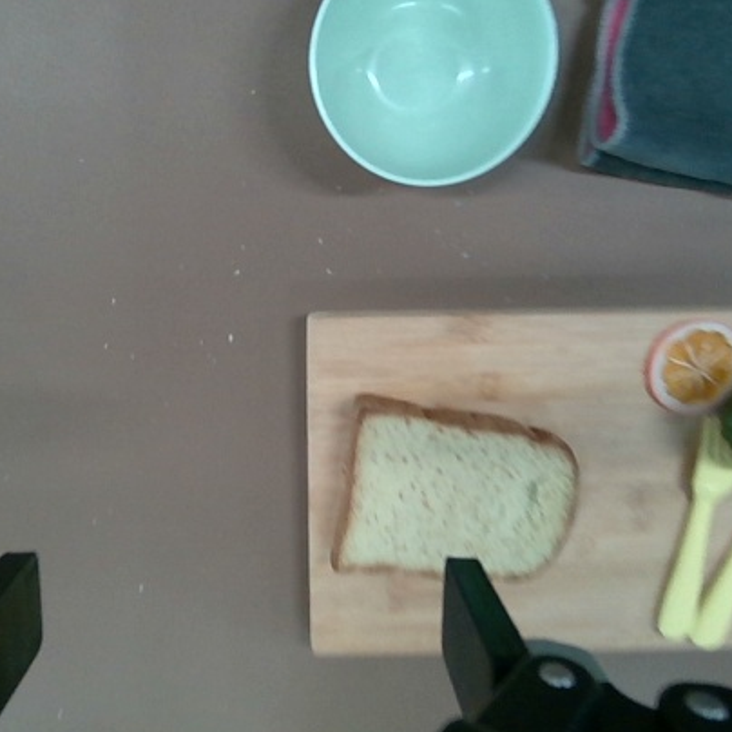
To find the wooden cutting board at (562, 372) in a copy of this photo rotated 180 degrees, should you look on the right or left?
left

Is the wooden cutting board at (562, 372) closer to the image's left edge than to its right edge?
no

